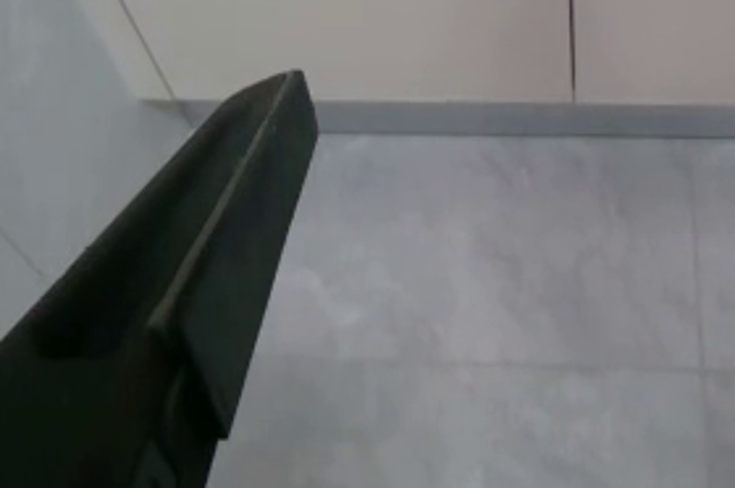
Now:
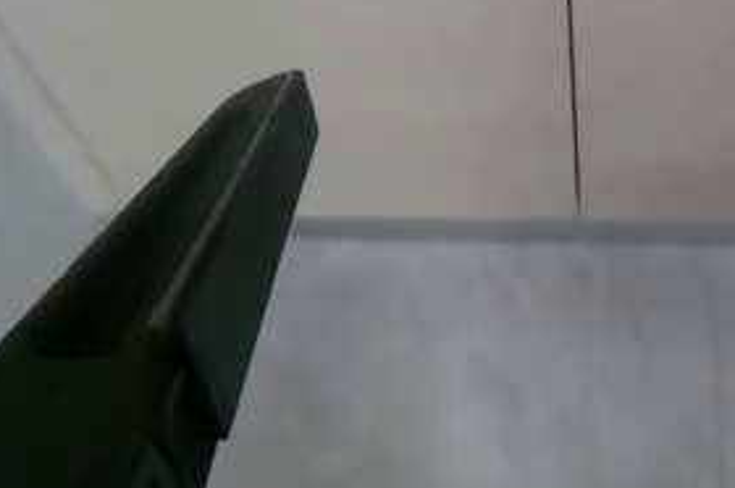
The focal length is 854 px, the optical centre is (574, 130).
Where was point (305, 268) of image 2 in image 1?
[324, 161]
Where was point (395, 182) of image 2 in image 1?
[410, 64]
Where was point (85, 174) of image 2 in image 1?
[132, 57]
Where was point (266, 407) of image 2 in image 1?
[290, 275]
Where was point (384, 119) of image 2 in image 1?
out of view
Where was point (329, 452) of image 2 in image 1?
[348, 311]
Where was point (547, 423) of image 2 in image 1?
[543, 287]
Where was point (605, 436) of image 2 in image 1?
[595, 298]
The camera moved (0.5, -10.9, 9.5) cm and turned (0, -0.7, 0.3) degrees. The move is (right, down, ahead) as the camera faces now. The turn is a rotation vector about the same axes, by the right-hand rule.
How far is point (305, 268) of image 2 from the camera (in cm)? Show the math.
In image 1: (324, 161)
Lens distortion: small
With the camera's turn undone = (324, 161) rotated by (0, 0.7, -0.3) degrees = (335, 162)
Shift in y = 162 − 268 = -106 px
Pixels from centre = 162 − 130 = 32 px
Depth = (focal length × move down − pixels from centre × move ahead) / shift = (854 × (-10.9) − 32 × 9.5) / (-106) = (-9308.6 − 304) / (-106) = -9612.6 / (-106) = 90.7 cm
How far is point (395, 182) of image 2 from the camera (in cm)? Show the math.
In image 1: (410, 64)
Lens distortion: small
With the camera's turn undone = (410, 64) rotated by (0, 0.7, -0.3) degrees = (420, 65)
Shift in y = 65 − 182 = -117 px
Pixels from centre = 65 − 130 = -65 px
Depth = (focal length × move down − pixels from centre × move ahead) / shift = (854 × (-10.9) − (-65) × 9.5) / (-117) = (-9308.6 − (-617.5)) / (-117) = -8691.1 / (-117) = 74.3 cm
